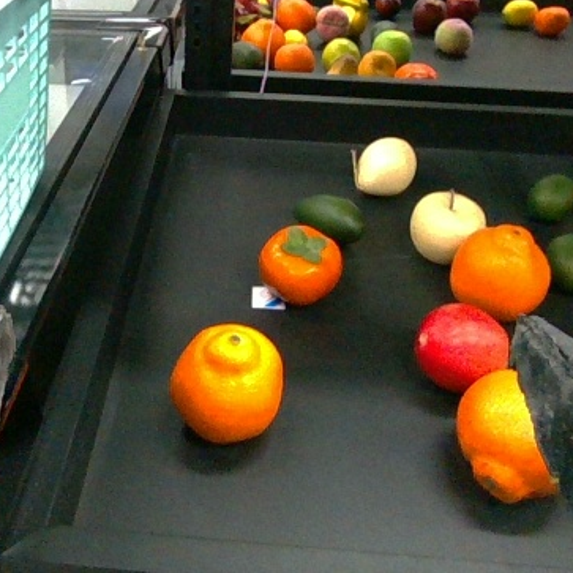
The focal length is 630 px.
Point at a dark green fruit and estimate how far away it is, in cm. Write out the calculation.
Location: (335, 217)
Edge pixels: (302, 199), (362, 231)
Size in the image = sqrt((362 - 302)^2 + (231 - 199)^2) = 68 px
Physical size: about 8.1 cm
Depth = focal length * physical size / size in the image = 630 * 8.1 / 68 = 75.0 cm
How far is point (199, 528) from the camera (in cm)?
45.7
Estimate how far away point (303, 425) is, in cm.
53.5
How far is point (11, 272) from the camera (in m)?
0.446
